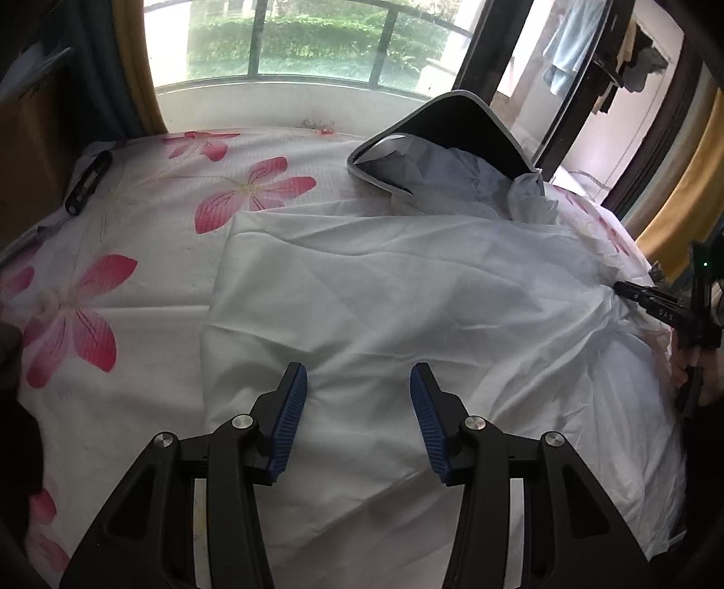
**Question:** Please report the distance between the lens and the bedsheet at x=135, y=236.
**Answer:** ~6 in

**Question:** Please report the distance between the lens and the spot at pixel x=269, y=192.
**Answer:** ~8 in

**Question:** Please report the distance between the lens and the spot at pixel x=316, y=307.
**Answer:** ~6 in

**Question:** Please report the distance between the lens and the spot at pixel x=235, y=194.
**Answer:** ~8 in

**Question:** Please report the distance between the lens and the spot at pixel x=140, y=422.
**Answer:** ~4 in

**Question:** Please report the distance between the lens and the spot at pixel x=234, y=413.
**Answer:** ~4 in

